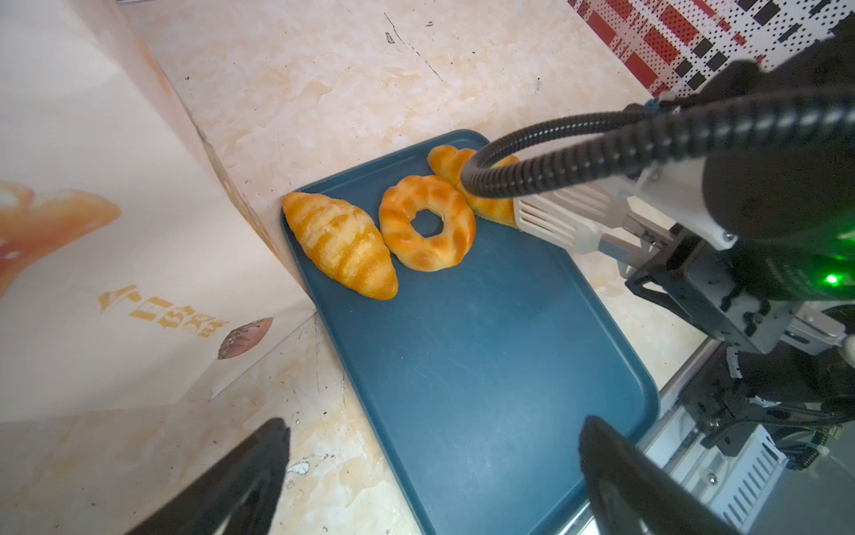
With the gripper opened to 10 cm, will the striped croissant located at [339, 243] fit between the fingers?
Yes.

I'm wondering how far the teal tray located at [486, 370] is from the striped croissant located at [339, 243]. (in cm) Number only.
18.0

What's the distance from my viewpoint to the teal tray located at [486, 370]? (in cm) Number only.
29.7

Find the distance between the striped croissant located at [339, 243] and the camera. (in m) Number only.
0.267

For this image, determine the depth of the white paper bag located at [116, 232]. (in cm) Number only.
9.7

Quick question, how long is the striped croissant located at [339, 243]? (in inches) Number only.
4.6

